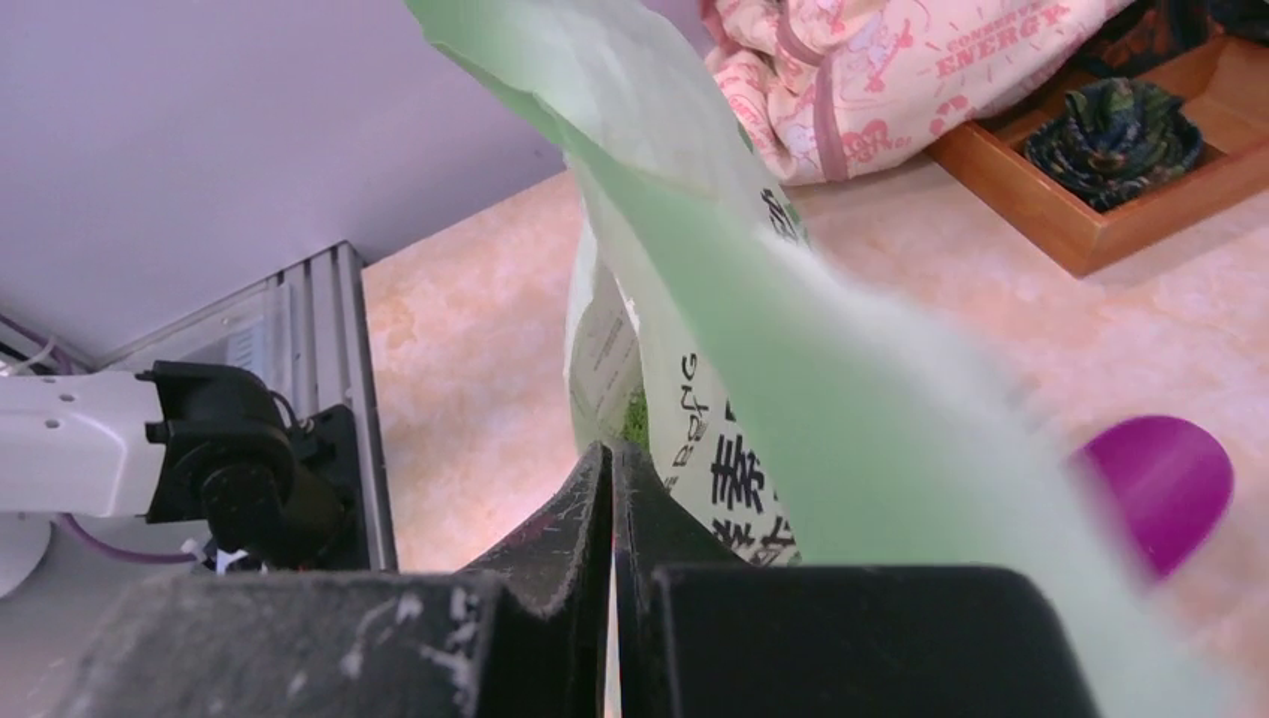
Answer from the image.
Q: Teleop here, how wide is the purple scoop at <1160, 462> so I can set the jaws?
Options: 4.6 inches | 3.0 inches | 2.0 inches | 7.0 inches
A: 2.0 inches
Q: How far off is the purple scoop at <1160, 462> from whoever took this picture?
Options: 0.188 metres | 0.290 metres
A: 0.290 metres
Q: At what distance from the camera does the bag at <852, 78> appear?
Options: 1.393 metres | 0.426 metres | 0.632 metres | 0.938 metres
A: 0.426 metres
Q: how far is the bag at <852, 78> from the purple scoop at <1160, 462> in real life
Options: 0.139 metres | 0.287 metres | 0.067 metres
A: 0.287 metres
